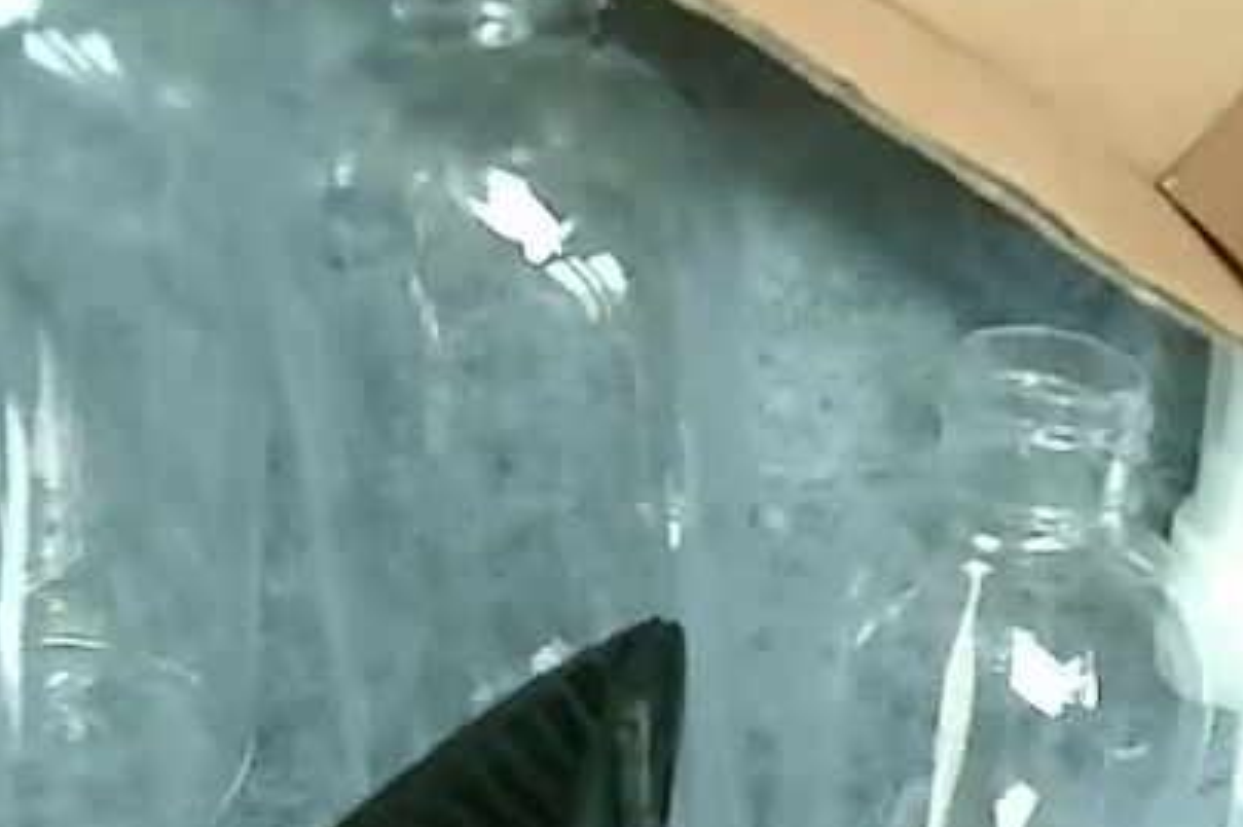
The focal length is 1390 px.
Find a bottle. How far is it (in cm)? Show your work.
Pixel: (982, 822)
Endpoints: (833, 717), (1190, 803)
Apparent size = √((1190 - 833)² + (803 - 717)²) = 367 px
Real size ≈ 4.5 cm
Depth = focal length × real size / apparent size = 1390 × 4.5 / 367 = 17.0 cm
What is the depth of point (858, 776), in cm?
16.9
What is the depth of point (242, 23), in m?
0.138
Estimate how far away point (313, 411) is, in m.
0.153
